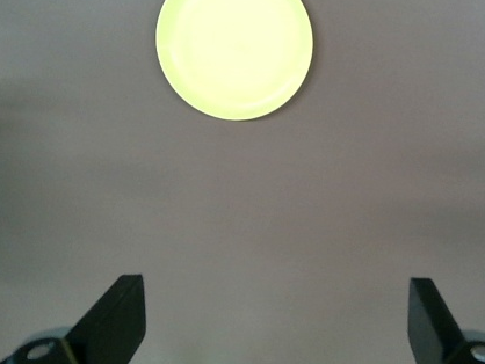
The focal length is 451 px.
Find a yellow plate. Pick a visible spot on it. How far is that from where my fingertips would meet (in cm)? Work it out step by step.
Where the fingertips would meet: pixel (281, 289), depth ≈ 16.4 cm
Yellow plate: pixel (233, 39), depth ≈ 53.8 cm
Forward = object depth - fingertip depth = 53.8 - 16.4 = 37.4 cm
Right of the fingertips ≈ -8.2 cm
Down from the fingertips ≈ -16.3 cm
Straight-line distance = sqrt(forward^2 + right^2 + down^2) = sqrt(37.4^2 + (-8.2)^2 + (-16.3)^2) = 41.6 cm
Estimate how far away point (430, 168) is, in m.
0.57
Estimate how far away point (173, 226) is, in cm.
59.5
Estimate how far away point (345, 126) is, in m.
0.56
